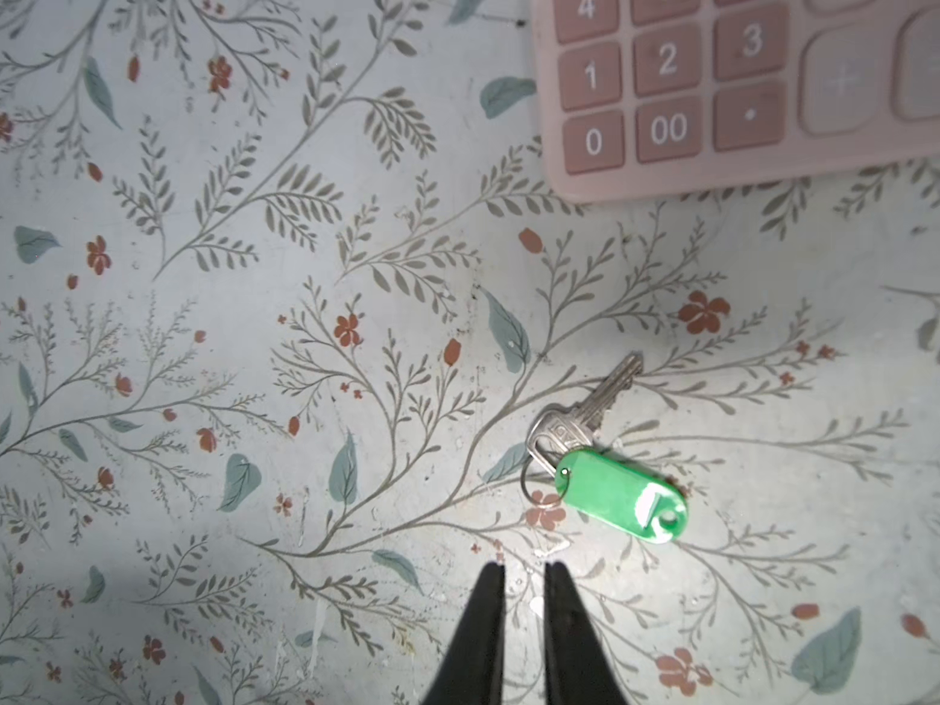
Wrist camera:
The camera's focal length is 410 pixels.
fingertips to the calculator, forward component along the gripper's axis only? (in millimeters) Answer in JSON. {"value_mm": 66}
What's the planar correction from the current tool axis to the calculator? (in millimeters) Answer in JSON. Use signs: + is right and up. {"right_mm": 65, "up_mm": 90}
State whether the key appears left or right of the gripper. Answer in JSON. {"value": "right"}
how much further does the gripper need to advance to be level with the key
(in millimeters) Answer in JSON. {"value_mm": 62}
